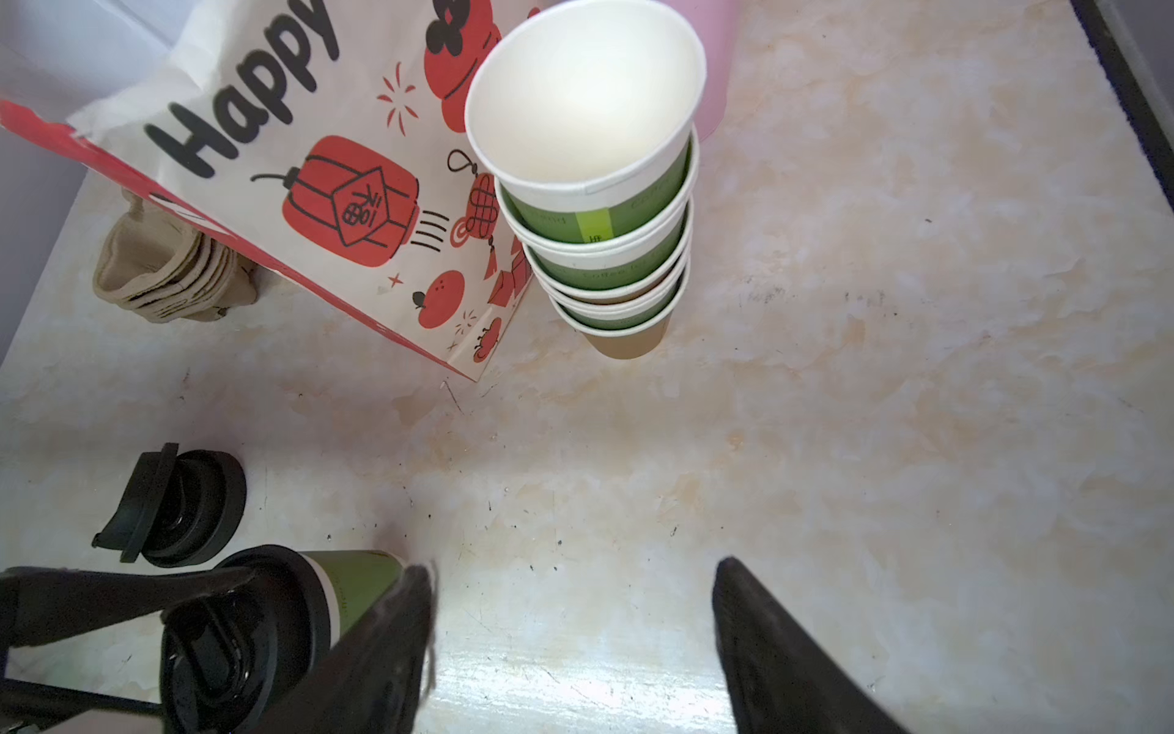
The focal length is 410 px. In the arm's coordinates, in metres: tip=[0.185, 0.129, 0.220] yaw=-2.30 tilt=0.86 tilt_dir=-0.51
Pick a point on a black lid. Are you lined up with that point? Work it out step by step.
Black lid: pixel (246, 640)
Where the gripper would land if lowered vertically: (641, 536)
Gap right in the image ≈ -0.177 m
Gap up in the image ≈ -0.037 m
Image right, in the arm's axes = (cos(yaw), sin(yaw)) = (cos(-2.30), sin(-2.30)) = (-0.666, -0.746)
Image up, in the arm's axes = (-sin(yaw), cos(yaw)) = (0.746, -0.666)
Move = gap right × image right + gap up × image up = -0.177 × (-0.666, -0.746) + (-0.037) × (0.746, -0.666) = (0.090, 0.157) m
Target = tip + move = (0.185, 0.129) + (0.090, 0.157) = (0.275, 0.286) m
Distance to move = √(0.090² + 0.157²) = 0.181 m
Lined up (within 0.02 m)? 0.181 ≥ 0.02, so no
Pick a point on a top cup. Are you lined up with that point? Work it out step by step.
Top cup: pixel (584, 93)
Where the gripper would land if lowered vertically: (641, 536)
Gap right in the image ≈ 0.003 m
Gap up in the image ≈ 0.183 m
Image right, in the arm's axes = (cos(yaw), sin(yaw)) = (cos(-2.30), sin(-2.30)) = (-0.666, -0.746)
Image up, in the arm's axes = (-sin(yaw), cos(yaw)) = (0.746, -0.666)
Move = gap right × image right + gap up × image up = 0.003 × (-0.666, -0.746) + 0.183 × (0.746, -0.666) = (0.135, -0.124) m
Target = tip + move = (0.185, 0.129) + (0.135, -0.124) = (0.320, 0.005) m
Distance to move = √(0.135² + (-0.124)²) = 0.183 m
Lined up (within 0.02 m)? 0.183 ≥ 0.02, so no
